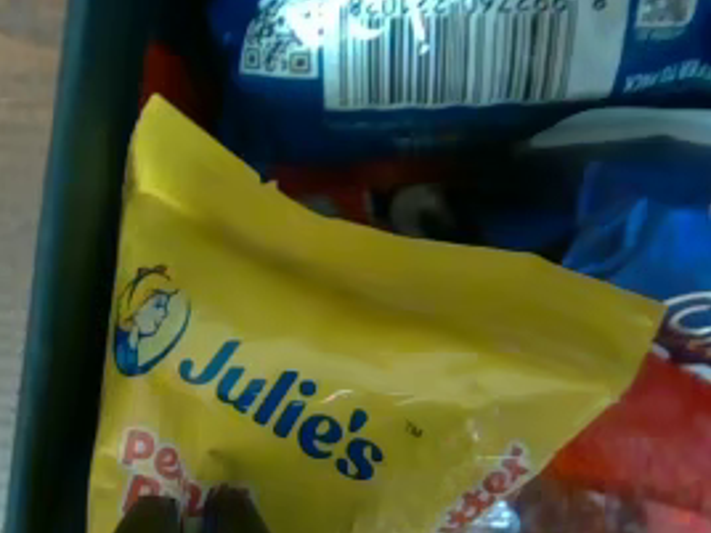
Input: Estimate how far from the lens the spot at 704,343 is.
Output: Approximately 5 in.
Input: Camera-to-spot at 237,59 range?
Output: Approximately 5 in.
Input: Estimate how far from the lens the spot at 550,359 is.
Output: Approximately 4 in.
